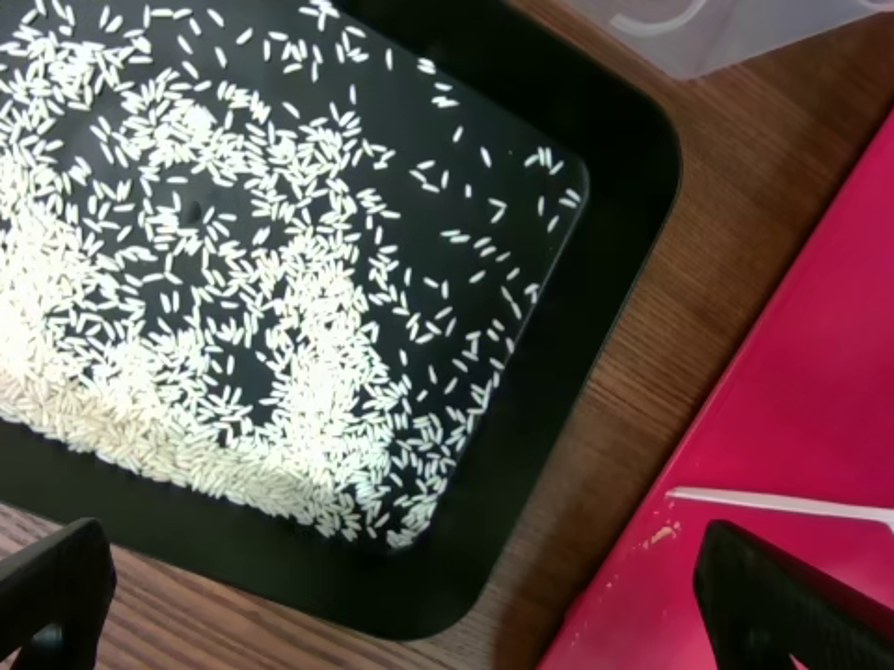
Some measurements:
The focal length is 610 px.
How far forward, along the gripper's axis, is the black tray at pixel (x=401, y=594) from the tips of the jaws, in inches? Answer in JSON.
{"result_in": 3.0}
